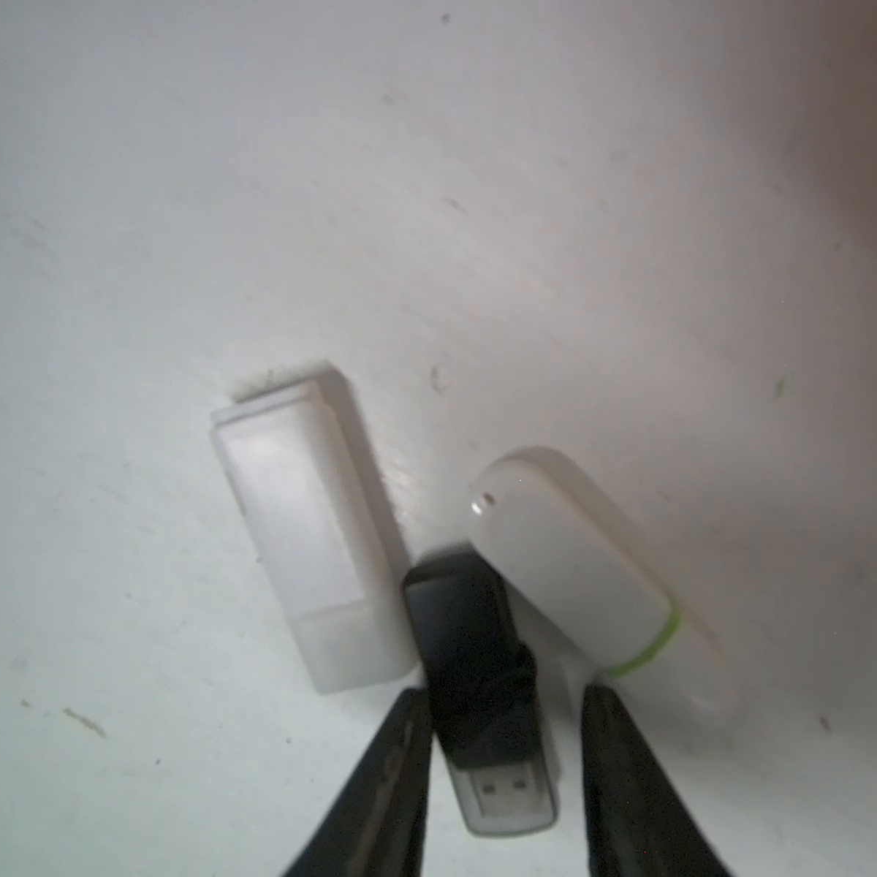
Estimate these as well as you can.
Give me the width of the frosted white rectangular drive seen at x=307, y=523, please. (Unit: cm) 2.1 cm
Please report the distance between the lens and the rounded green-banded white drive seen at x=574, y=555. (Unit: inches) 3.3 in
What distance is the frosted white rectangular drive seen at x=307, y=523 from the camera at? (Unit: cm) 8.2 cm
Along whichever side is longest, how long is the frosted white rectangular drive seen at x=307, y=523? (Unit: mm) 53 mm
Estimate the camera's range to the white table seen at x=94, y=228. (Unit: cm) 7.5 cm
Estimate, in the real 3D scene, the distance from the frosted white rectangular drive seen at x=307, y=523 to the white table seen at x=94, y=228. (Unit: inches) 2.1 in
